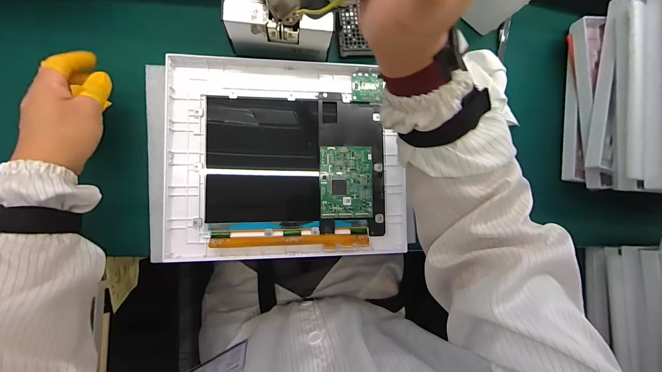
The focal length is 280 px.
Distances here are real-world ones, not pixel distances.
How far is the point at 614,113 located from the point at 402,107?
37.2 centimetres

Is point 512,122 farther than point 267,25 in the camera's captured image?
Yes

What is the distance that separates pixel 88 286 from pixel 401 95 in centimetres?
33.9

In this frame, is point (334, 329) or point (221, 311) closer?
point (334, 329)

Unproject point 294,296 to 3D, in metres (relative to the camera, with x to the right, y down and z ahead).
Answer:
(-0.071, 0.215, 0.552)

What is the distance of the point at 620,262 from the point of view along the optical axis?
425mm

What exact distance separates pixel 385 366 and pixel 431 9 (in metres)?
0.301

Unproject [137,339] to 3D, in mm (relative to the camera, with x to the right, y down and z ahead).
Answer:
(-488, 387, 712)

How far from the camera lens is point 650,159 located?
332mm

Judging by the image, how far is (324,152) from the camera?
0.376 meters

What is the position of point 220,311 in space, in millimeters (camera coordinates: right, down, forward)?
(-215, 245, 549)

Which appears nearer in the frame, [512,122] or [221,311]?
[512,122]

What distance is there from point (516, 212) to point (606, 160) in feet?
0.842

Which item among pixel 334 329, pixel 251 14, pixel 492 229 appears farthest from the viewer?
pixel 334 329

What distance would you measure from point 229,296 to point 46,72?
17.39 inches

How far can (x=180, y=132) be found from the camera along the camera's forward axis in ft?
1.191

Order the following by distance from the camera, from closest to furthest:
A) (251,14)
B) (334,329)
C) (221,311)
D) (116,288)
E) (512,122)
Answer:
(251,14) → (334,329) → (116,288) → (512,122) → (221,311)

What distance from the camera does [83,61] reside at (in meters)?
0.324

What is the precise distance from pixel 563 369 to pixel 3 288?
43.2cm

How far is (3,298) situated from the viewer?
223 millimetres

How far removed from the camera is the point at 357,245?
1.208 feet

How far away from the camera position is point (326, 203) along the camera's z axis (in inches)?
14.66

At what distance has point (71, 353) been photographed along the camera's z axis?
253 millimetres
